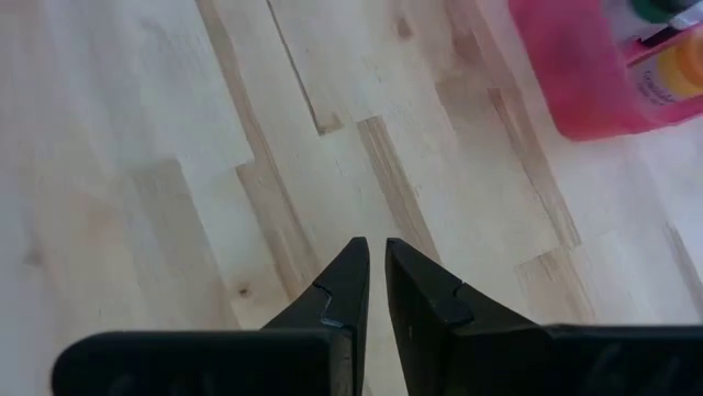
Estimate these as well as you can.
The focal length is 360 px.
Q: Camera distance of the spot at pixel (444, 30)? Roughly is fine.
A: 253 millimetres
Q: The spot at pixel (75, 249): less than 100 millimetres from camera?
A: no
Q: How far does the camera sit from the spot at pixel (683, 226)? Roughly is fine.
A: 260 millimetres
